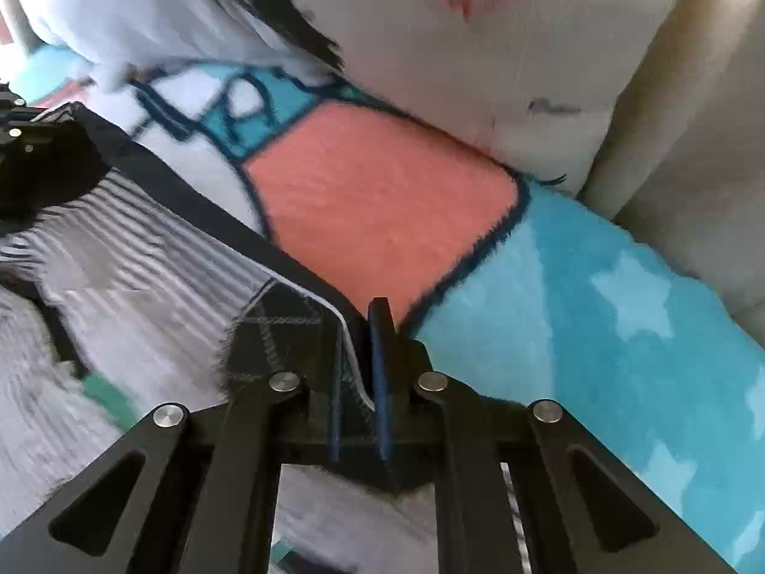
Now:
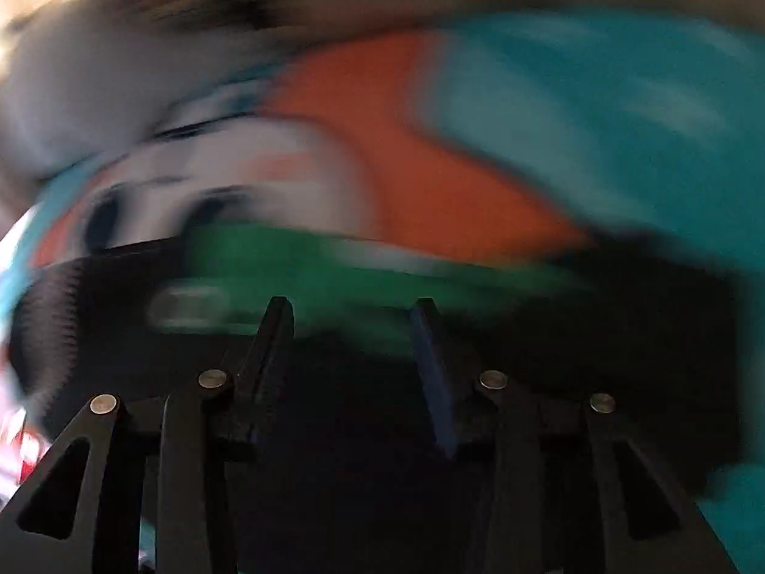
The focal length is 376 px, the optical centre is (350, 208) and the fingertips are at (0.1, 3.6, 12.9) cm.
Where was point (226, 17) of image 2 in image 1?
[258, 8]
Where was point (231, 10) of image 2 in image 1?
[269, 7]
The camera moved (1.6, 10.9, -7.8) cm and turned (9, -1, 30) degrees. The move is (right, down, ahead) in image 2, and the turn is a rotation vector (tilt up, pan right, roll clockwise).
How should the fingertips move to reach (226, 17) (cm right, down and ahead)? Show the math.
Same point in image 1: (258, 8)
Lens distortion: too large to triangulate
Estimated depth ~ 26.2 cm
Right of the camera ~ -10.0 cm
Down from the camera ~ -15.3 cm
Offset = (right, down, depth) - fingertips = (-10.0, -15.3, 26.2) - (0.1, 3.6, 12.9) = (-10.1, -18.9, 13.3) cm
Between the fingers? no
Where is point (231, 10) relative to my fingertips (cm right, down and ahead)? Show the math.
Same point in image 1: (269, 7)
Lens distortion: too large to triangulate
Estimated depth ~ 24.9 cm
Right of the camera ~ -9.1 cm
Down from the camera ~ -15.2 cm
Offset = (right, down, depth) - fingertips = (-9.1, -15.2, 24.9) - (0.1, 3.6, 12.9) = (-9.2, -18.8, 12.0) cm
Between the fingers? no
